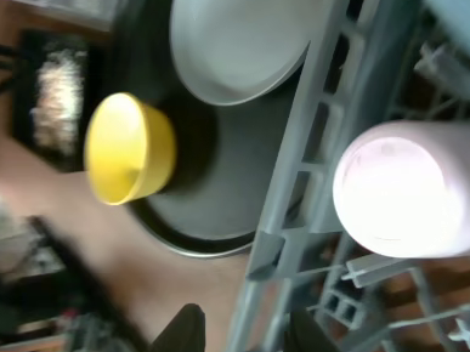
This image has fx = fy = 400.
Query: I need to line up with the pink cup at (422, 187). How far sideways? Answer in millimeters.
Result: right 73
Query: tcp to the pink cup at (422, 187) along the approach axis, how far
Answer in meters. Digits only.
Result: 0.073
